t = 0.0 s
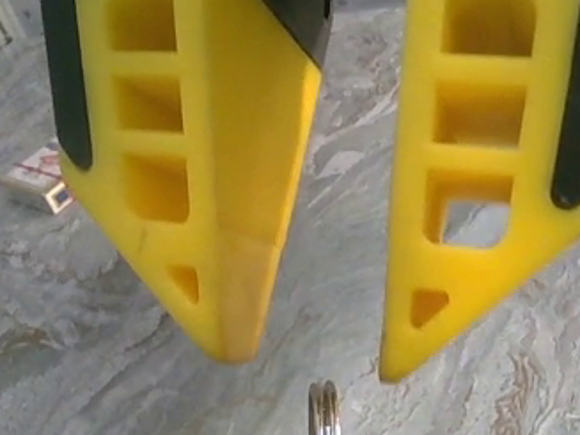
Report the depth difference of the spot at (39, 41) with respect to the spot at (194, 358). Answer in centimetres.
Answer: 39.6 centimeters.
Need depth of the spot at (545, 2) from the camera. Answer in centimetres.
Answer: 8.0 centimeters.
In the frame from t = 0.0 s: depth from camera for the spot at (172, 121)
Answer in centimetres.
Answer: 11.0 centimeters.
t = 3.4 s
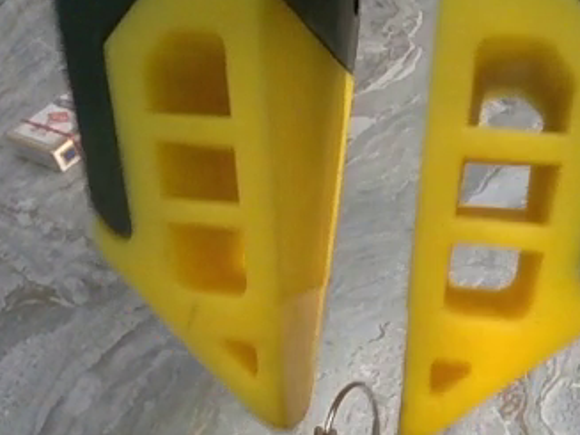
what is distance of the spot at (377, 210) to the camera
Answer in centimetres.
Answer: 39.4 centimeters.
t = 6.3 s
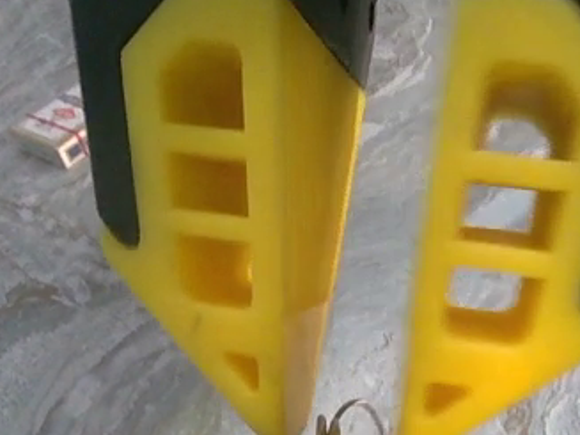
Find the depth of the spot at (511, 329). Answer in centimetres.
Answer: 8.3 centimeters.
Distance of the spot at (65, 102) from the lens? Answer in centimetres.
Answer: 51.6 centimeters.
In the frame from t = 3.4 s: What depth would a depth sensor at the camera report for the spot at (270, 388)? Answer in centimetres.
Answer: 9.4 centimeters.
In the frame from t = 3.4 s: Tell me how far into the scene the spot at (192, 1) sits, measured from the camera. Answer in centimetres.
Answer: 7.8 centimeters.
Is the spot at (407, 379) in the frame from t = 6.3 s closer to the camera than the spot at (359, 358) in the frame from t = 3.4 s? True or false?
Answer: True.
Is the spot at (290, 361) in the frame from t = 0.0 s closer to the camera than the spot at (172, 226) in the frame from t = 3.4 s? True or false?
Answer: False.
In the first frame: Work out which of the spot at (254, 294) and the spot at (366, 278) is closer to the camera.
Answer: The spot at (254, 294).
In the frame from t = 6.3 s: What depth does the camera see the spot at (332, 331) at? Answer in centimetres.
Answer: 33.8 centimeters.
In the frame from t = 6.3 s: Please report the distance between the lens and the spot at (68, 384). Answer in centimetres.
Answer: 34.4 centimeters.
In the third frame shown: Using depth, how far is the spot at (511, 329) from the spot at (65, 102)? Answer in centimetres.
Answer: 48.2 centimeters.
